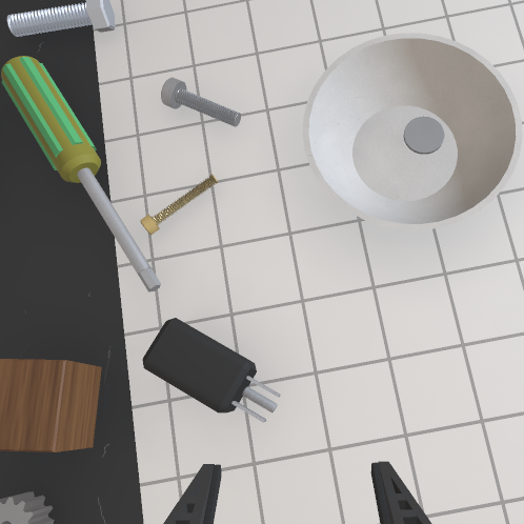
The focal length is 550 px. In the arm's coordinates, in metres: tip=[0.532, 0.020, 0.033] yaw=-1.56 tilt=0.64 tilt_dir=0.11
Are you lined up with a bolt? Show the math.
Bolt: at (181, 202)
Going straight down, the gripper lands at: (311, 449)
Offset right in the picture ≈ -0.065 m
Offset up in the picture ≈ 0.125 m
Picture right, in the arm's axes = (cos(yaw), sin(yaw)) = (cos(-1.56), sin(-1.56)) = (0.011, -1.000)
Picture up, in the arm's axes = (-sin(yaw), cos(yaw)) = (1.000, 0.011)
Move = offset right * picture right + offset up * picture up = -0.065 * (0.011, -1.000) + 0.125 * (1.000, 0.011) = (0.124, 0.066) m
New position = tip + move = (0.532, 0.020) + (0.124, 0.066) = (0.656, 0.086) m
Distance to move = sqrt(0.124^2 + 0.066^2) = 0.140 m
Lined up (within 0.02 m)? 0.140 >= 0.02, so no
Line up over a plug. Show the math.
Plug: at (204, 369)
Going straight down, the gripper lands at: (311, 449)
Offset right in the picture ≈ -0.046 m
Offset up in the picture ≈ 0.036 m
Picture right, in the arm's axes = (cos(yaw), sin(yaw)) = (cos(-1.56), sin(-1.56)) = (0.011, -1.000)
Picture up, in the arm's axes = (-sin(yaw), cos(yaw)) = (1.000, 0.011)
Move = offset right * picture right + offset up * picture up = -0.046 * (0.011, -1.000) + 0.036 * (1.000, 0.011) = (0.035, 0.046) m
New position = tip + move = (0.532, 0.020) + (0.035, 0.046) = (0.567, 0.066) m
Distance to move = sqrt(0.035^2 + 0.046^2) = 0.058 m
Already lined up (within 0.02 m)? 0.058 >= 0.02, so no
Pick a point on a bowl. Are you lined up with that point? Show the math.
Bowl: at (379, 115)
Going straight down, the gripper lands at: (311, 449)
Offset right in the picture ≈ 0.040 m
Offset up in the picture ≈ 0.171 m
Picture right, in the arm's axes = (cos(yaw), sin(yaw)) = (cos(-1.56), sin(-1.56)) = (0.011, -1.000)
Picture up, in the arm's axes = (-sin(yaw), cos(yaw)) = (1.000, 0.011)
Move = offset right * picture right + offset up * picture up = 0.040 * (0.011, -1.000) + 0.171 * (1.000, 0.011) = (0.171, -0.038) m
New position = tip + move = (0.532, 0.020) + (0.171, -0.038) = (0.703, -0.018) m
Distance to move = sqrt(0.171^2 + (-0.038)^2) = 0.175 m
Lined up (within 0.02 m)? 0.175 >= 0.02, so no
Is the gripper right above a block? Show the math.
Block: at (34, 405)
Going straight down, the gripper lands at: (311, 449)
Offset right in the picture ≈ -0.116 m
Offset up in the picture ≈ 0.022 m
Picture right, in the arm's axes = (cos(yaw), sin(yaw)) = (cos(-1.56), sin(-1.56)) = (0.011, -1.000)
Picture up, in the arm's axes = (-sin(yaw), cos(yaw)) = (1.000, 0.011)
Move = offset right * picture right + offset up * picture up = -0.116 * (0.011, -1.000) + 0.022 * (1.000, 0.011) = (0.021, 0.116) m
New position = tip + move = (0.532, 0.020) + (0.021, 0.116) = (0.553, 0.136) m
Distance to move = sqrt(0.021^2 + 0.116^2) = 0.118 m
Lined up (within 0.02 m)? 0.118 >= 0.02, so no
